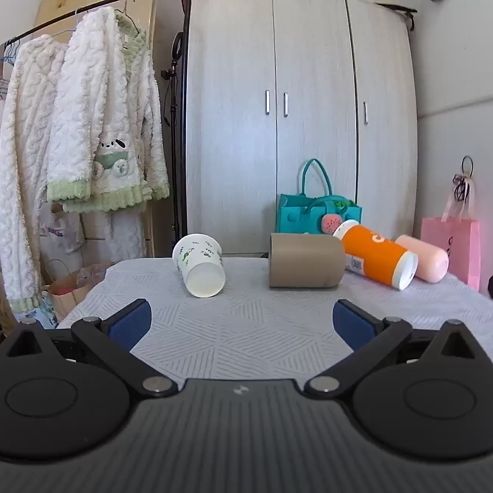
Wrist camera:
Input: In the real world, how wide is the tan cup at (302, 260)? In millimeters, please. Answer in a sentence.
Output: The breadth of the tan cup at (302, 260) is about 74 mm.
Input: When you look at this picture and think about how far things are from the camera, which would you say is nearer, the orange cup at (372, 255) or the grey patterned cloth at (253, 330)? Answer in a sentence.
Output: Between the orange cup at (372, 255) and the grey patterned cloth at (253, 330), the one more in the foreground is the grey patterned cloth.
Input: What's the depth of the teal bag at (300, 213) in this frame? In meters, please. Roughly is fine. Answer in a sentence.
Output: Measured from the camera, the teal bag at (300, 213) is 0.91 m away.
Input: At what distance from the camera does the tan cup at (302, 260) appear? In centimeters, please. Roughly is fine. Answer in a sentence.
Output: The tan cup at (302, 260) sits 37 cm from the camera.
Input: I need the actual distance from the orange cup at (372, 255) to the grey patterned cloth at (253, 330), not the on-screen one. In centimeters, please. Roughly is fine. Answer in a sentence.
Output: Going straight from the orange cup at (372, 255) to the grey patterned cloth at (253, 330) covers 23 cm.
